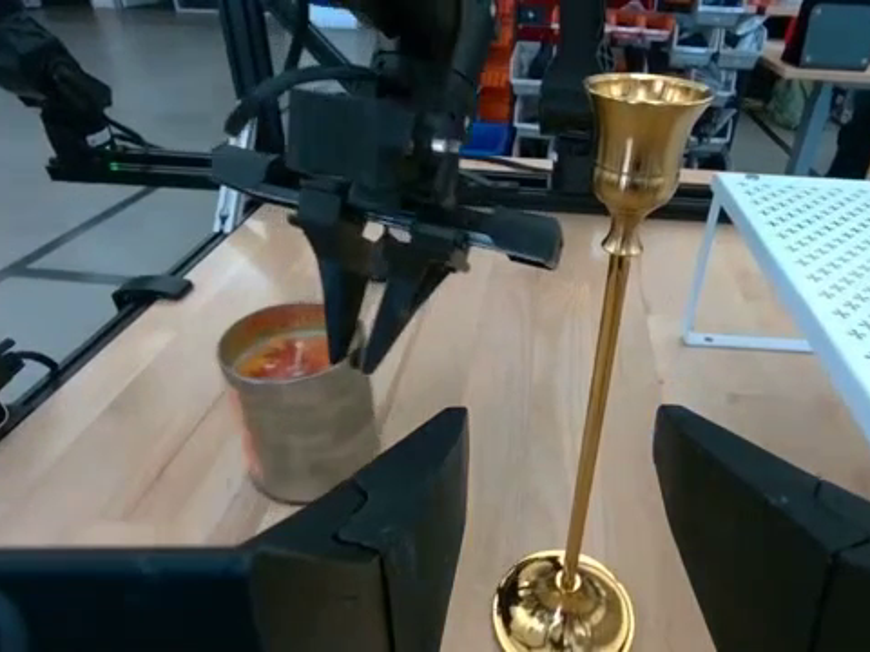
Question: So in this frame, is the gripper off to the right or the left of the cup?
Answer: right

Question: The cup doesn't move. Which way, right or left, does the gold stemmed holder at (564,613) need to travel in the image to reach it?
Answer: left

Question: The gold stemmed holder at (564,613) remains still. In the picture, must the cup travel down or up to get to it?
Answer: down

